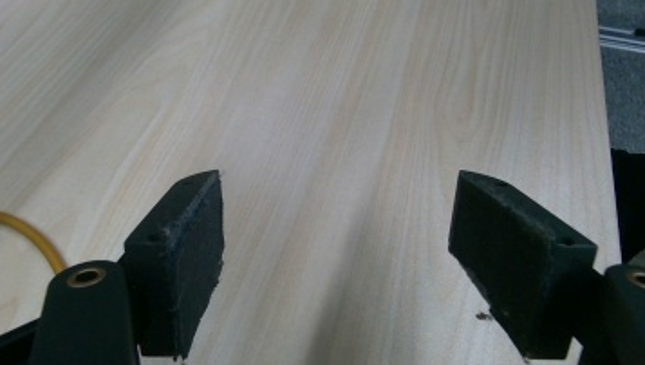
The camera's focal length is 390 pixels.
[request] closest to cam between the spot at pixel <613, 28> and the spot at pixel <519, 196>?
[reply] It's the spot at pixel <519, 196>.
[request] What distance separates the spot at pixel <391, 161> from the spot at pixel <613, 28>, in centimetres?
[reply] It comes to 151.3 cm.
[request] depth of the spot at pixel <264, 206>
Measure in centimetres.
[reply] 18.1 cm from the camera.
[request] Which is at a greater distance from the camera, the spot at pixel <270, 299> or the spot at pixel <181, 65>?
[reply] That's the spot at pixel <181, 65>.
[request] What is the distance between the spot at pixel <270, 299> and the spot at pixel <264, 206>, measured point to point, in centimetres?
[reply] roughly 4.2 cm
